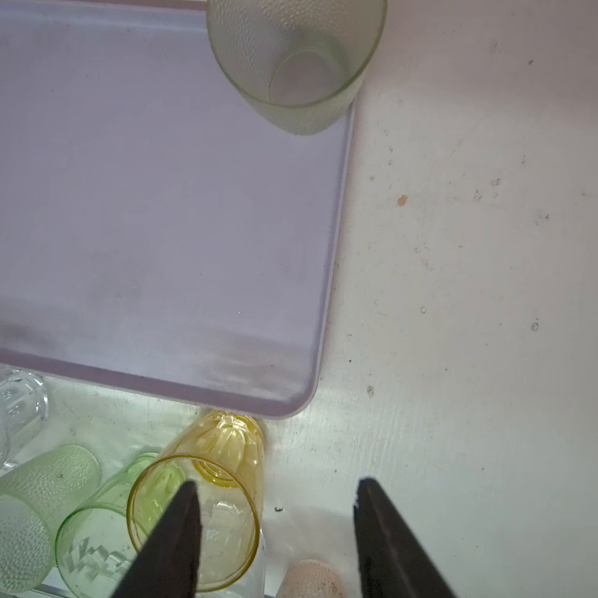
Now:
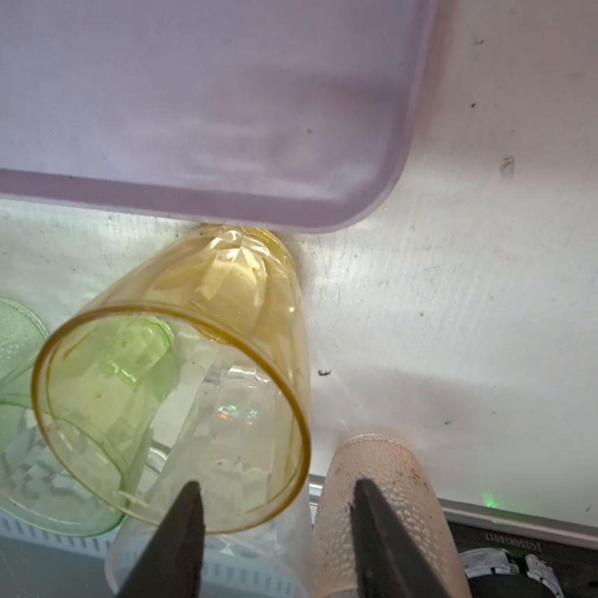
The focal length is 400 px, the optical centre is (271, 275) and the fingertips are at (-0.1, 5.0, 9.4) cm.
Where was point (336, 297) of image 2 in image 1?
[285, 457]
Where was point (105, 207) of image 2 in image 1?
[160, 396]
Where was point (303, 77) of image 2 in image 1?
[267, 341]
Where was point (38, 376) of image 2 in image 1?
[136, 488]
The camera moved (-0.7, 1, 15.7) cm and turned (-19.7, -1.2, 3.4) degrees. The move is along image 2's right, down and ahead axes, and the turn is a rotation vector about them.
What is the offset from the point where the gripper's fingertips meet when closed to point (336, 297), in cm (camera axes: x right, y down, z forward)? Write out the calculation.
In image 1: (285, 457)
Lens distortion: small
Corrected for the turn = (285, 457) rotated by (19.7, 1.2, -3.4) degrees = (298, 307)
Parallax in x = 298 - 336 = -38 px
Pixels from centre = 298 - 271 = 27 px
Depth = (focal length · move right - pixels from centre · move ahead) / parallax = (400 · (-0.7) - 27 · 15.7) / (-38) = (-280 - 423.9) / (-38) = -703.9 / (-38) = 18.5 cm
Right of the camera = (x - centre x) · depth / focal length = (336 - 271) · 18.5 / 400 = 3.0 cm
Down from the camera = (y - centre y) · depth / focal length = (297 - 275) · 18.5 / 400 = 1.0 cm
From the fingertips = (right, down, depth) - fingertips = (3.0, 1.0, 18.5) - (-0.1, 5.0, 9.4) = (3.1, -4.0, 9.1) cm
Between the fingers? no
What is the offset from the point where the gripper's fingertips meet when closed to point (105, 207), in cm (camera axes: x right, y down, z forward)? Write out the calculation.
In image 1: (160, 396)
Lens distortion: small
Corrected for the turn = (160, 396) rotated by (19.7, 1.2, -3.4) degrees = (177, 261)
Parallax in x = 177 - 105 = 72 px
Pixels from centre = 177 - 271 = -94 px
Depth = (focal length · move right - pixels from centre · move ahead) / parallax = (400 · (-0.7) - (-94) · 15.7) / 72 = (-280 - (-1475.8)) / 72 = 1195.8 / 72 = 16.6 cm
Right of the camera = (x - centre x) · depth / focal length = (105 - 271) · 16.6 / 400 = -6.9 cm
Down from the camera = (y - centre y) · depth / focal length = (207 - 275) · 16.6 / 400 = -2.8 cm
From the fingertips = (right, down, depth) - fingertips = (-6.9, -2.8, 16.6) - (-0.1, 5.0, 9.4) = (-6.8, -7.8, 7.2) cm
Between the fingers? no
